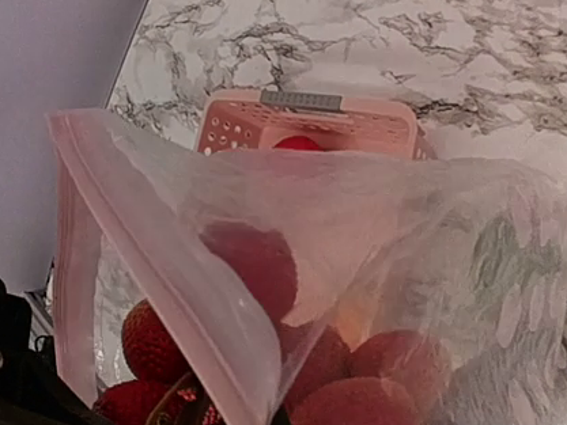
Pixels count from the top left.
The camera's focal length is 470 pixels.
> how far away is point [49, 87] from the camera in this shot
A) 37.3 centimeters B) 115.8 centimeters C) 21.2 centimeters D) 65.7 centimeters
D
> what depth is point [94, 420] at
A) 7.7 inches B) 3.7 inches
B
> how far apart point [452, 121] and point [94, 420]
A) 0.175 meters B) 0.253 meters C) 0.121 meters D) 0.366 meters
D
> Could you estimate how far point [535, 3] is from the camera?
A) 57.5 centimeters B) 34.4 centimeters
B
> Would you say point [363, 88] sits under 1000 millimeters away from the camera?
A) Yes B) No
A
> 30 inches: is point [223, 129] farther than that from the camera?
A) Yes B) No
B
